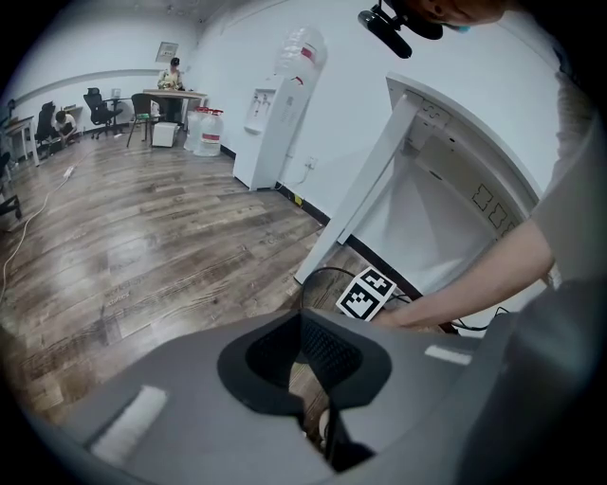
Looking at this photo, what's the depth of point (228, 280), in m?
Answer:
0.503 m
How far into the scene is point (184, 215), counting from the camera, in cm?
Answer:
63.0 cm
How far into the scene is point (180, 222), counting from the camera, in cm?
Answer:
59.1 cm
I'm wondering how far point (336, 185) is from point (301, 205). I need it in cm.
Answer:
34.0 cm
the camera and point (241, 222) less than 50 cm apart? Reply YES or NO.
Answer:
NO
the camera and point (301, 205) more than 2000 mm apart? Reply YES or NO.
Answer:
NO
